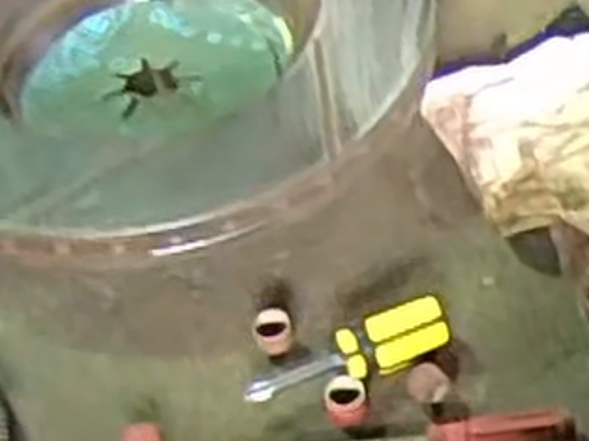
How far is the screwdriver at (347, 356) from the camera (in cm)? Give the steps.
Opposite edges: (252, 380), (450, 348)
Actual size parallel to the image plane ≈ 7.6 cm
Size in the image = sqrt((450 - 252)^2 + (380 - 348)^2) = 201 px
Focal length ≈ 1340 px
Depth = focal length * actual size / size in the image = 1340 * 7.6 / 201 = 50.7 cm
